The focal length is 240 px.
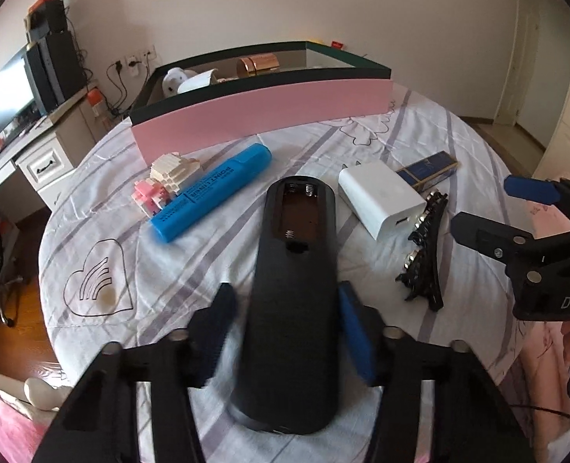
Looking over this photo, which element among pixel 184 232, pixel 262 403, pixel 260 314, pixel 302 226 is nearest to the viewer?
pixel 262 403

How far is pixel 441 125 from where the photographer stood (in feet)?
0.773

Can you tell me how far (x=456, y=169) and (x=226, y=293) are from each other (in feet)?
0.705

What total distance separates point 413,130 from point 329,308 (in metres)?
0.227

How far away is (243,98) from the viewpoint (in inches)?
7.42

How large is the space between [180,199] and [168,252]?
0.037m

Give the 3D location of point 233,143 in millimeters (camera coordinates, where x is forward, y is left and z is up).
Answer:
(209, 47, 81)

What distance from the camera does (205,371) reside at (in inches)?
2.64

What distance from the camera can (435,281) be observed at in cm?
11.2

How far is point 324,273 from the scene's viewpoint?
0.108 meters

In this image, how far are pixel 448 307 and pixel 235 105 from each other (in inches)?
8.74

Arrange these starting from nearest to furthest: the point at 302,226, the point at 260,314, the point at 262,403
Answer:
the point at 262,403, the point at 260,314, the point at 302,226

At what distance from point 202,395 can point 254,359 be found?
0.035m

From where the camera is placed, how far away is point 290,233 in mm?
121

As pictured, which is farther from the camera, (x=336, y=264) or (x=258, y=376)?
(x=336, y=264)

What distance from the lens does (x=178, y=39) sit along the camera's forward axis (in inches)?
32.73

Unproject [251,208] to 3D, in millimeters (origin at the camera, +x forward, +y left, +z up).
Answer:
(156, 22, 15)

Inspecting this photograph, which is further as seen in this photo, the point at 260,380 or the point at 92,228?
the point at 92,228

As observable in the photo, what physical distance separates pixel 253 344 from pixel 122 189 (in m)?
0.178

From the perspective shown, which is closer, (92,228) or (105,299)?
(105,299)

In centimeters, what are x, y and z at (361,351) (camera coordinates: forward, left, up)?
(7.5, -2.7, -4.3)

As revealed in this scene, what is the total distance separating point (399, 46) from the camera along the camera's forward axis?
3.774ft

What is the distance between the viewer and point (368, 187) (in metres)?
0.139
